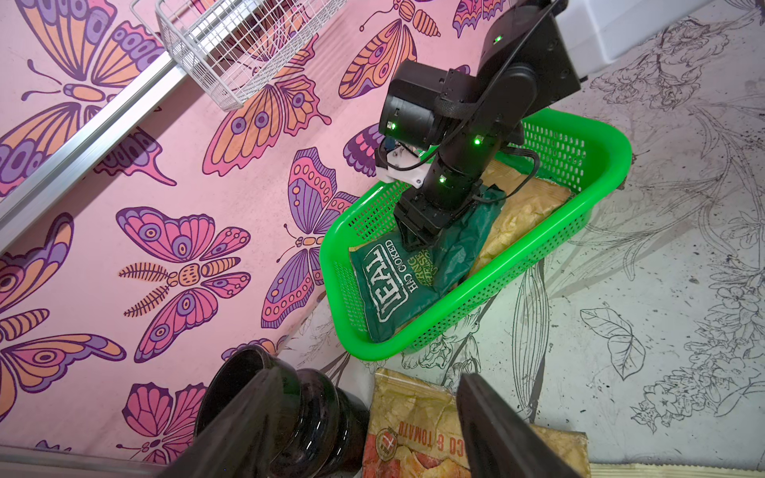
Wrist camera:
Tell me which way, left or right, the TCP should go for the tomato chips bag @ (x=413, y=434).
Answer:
right
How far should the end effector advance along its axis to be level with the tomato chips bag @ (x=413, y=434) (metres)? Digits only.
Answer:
0.108
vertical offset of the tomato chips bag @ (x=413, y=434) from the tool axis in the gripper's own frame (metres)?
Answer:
down: 0.230
